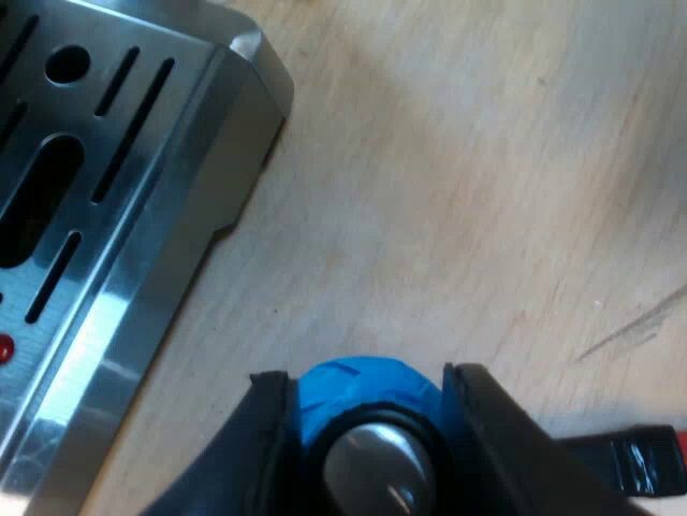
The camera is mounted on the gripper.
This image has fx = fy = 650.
further back: the spot at pixel [486, 171] or the machine @ [118, 215] = the spot at pixel [486, 171]
the table @ [452, 194] depth (from camera) = 0.302 m
dist the machine @ [118, 215] to the spot at pixel [162, 212] = 0.016 m
